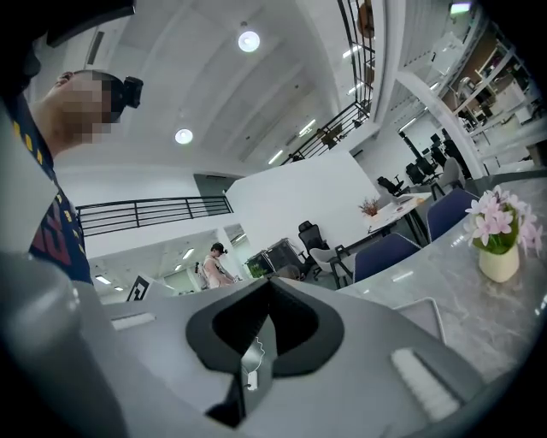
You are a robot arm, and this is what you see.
### What is the distance between the camera and the spot at (367, 184)?
Around 2.45 m

### What's the distance to the spot at (377, 136) from the camera position?
Around 3.80 m

### In this picture, how far from the camera is the spot at (290, 178)?
Around 3.46 m

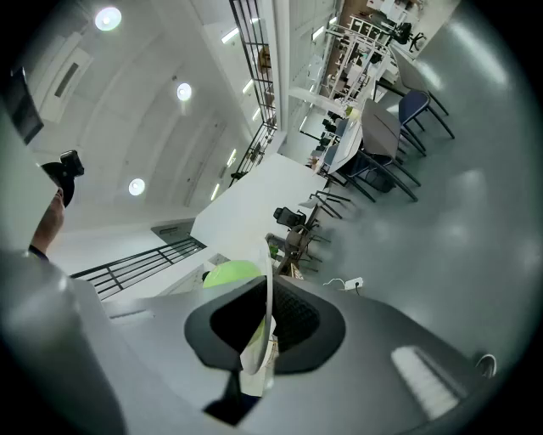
### What is the distance between the camera and the spot at (157, 206)?
Around 5.03 m

### What's the distance to the spot at (226, 211) from the camera position?
Around 4.37 m

### In this picture, how far from the camera is the spot at (288, 99)?
Around 3.52 m

